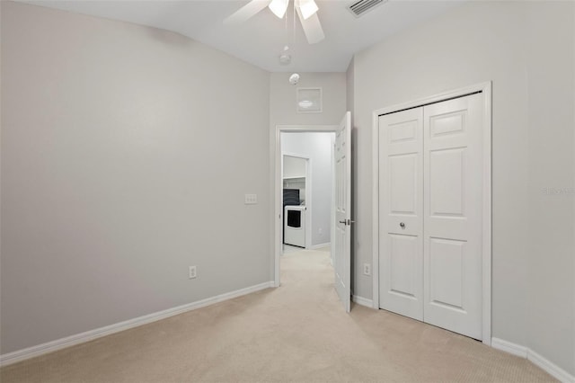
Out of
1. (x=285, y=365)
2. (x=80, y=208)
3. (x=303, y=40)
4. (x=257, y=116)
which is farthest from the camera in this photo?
(x=257, y=116)

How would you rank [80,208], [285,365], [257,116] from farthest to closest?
1. [257,116]
2. [80,208]
3. [285,365]

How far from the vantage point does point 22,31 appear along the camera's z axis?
79.4 inches

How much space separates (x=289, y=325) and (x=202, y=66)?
2.65m

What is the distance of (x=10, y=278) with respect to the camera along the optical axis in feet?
6.44

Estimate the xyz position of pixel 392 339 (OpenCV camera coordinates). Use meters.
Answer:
(0.82, 1.16, 2.21)

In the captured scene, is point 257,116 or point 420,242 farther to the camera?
point 257,116

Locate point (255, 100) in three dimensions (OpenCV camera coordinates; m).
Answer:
(-0.38, -1.08, 3.33)

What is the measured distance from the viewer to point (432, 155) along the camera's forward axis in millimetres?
2441

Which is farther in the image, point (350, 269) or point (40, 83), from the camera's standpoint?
point (350, 269)

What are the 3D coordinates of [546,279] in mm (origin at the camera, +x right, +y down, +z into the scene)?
(1697, 573, 1841)

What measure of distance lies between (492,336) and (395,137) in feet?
5.85

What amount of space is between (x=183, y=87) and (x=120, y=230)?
146 cm

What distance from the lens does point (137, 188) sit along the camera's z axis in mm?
2482

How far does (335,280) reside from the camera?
11.4 feet

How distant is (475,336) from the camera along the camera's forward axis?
219 cm

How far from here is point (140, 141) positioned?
8.21ft

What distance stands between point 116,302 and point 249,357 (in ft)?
4.12

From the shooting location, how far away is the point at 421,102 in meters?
2.49

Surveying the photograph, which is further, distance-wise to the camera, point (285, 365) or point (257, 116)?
point (257, 116)

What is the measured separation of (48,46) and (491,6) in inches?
131

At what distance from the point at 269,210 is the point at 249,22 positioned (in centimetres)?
199

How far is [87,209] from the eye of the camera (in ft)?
7.34
